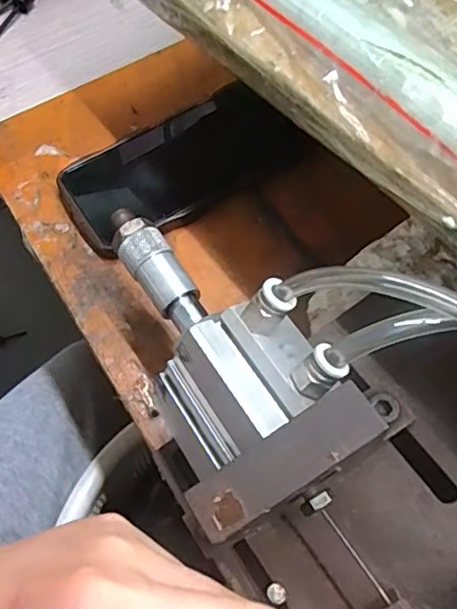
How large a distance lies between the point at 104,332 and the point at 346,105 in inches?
7.08

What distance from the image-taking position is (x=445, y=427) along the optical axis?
25.9 cm

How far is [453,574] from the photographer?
238 millimetres

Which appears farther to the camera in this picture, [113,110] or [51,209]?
[113,110]

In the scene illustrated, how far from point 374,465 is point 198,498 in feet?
0.306

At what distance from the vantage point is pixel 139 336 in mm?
323

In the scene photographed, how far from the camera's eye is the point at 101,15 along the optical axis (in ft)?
1.523

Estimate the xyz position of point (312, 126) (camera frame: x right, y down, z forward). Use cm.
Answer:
(3.3, -7.4, 23.6)

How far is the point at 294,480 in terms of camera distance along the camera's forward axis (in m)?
0.192

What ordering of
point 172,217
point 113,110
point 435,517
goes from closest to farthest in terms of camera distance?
point 435,517, point 172,217, point 113,110

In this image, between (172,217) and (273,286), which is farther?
(172,217)

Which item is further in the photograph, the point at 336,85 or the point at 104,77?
the point at 104,77

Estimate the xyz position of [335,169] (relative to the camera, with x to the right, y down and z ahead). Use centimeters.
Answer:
(6.7, -8.9, 37.9)

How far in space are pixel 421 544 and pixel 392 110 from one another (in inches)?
6.74

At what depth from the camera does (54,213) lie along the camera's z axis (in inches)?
14.27

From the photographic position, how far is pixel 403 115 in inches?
8.47

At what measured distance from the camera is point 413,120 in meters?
0.213

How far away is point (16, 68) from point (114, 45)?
0.271 feet

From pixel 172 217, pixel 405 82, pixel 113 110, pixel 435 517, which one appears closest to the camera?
pixel 405 82

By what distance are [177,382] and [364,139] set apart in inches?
4.79

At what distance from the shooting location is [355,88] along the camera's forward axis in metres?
0.225

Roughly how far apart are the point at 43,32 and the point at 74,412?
328 mm

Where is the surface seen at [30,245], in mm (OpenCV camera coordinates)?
(-131, -39, 350)
